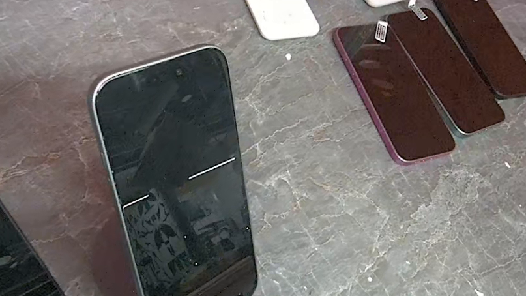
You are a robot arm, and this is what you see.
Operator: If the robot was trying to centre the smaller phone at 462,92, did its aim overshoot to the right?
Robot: no
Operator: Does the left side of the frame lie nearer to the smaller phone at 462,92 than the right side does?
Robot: no
